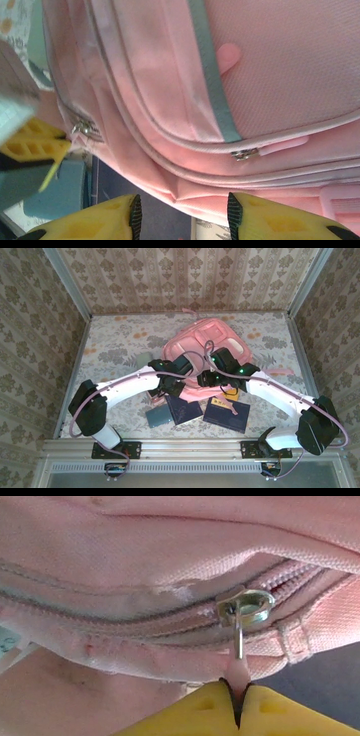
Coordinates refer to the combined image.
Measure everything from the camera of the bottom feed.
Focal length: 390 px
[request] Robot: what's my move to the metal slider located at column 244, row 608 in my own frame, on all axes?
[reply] You'd move 0.1 cm right, 2.3 cm up and 0.8 cm forward.
